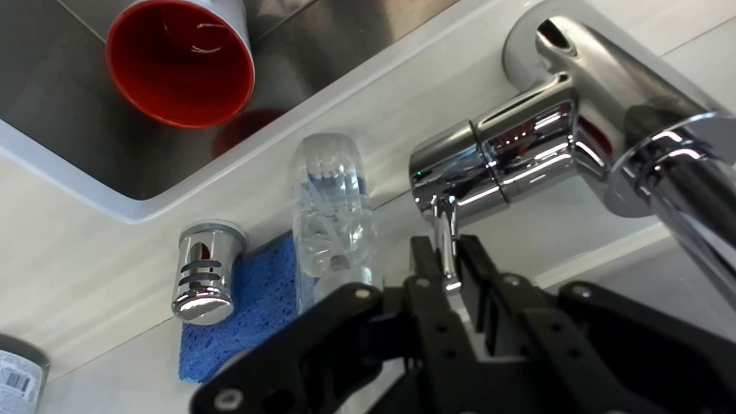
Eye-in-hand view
Operator: Wider than 2 centimeters? I mean the chrome cap at (208, 270).
Robot: yes
Operator: I'm trying to tell which is farther from the camera, the thin lever at (445, 233) or the blue sponge at (253, 311).
Robot: The blue sponge, it's more distant.
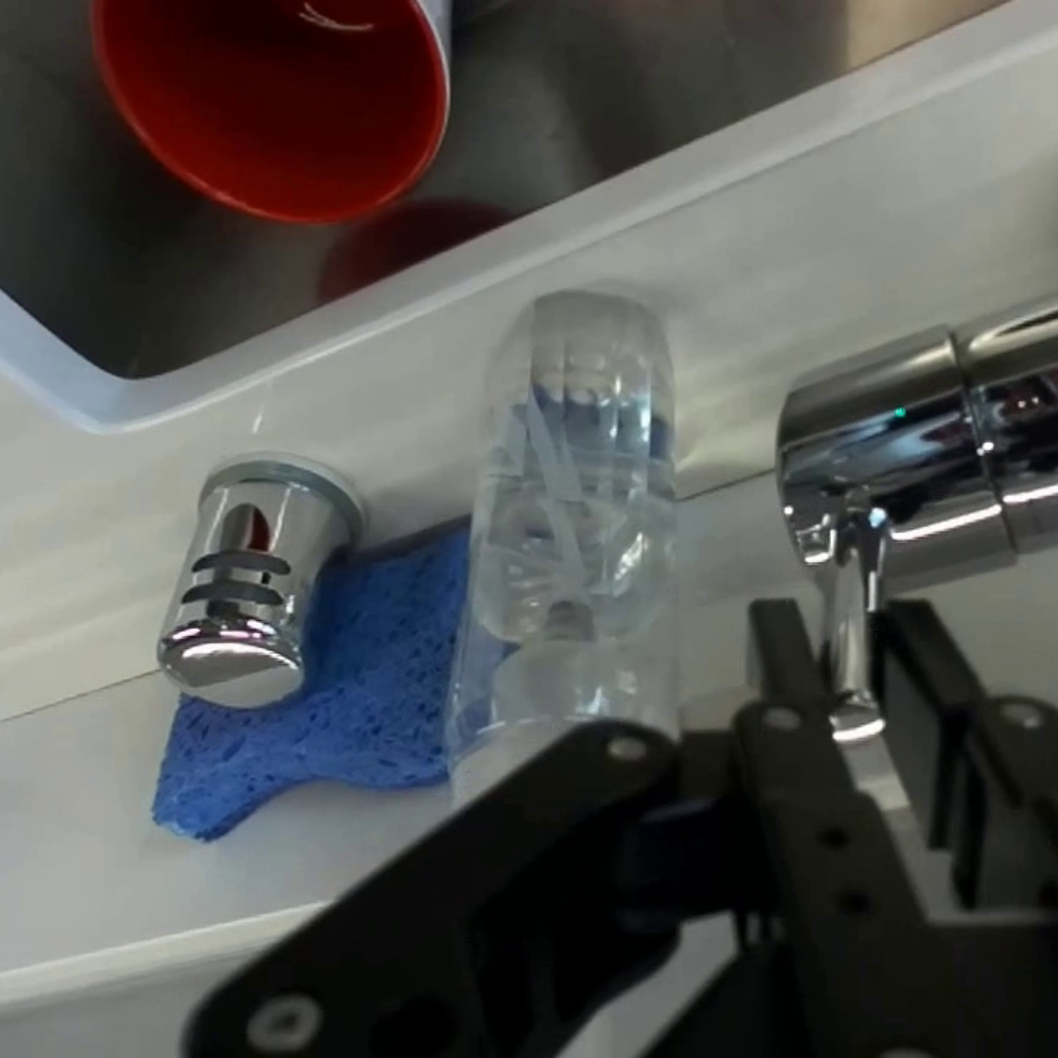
Operator: I'm trying to tell which is farther from the camera, the blue sponge at (381, 660) or the round side handle at (881, 440).
Robot: The blue sponge, it's more distant.
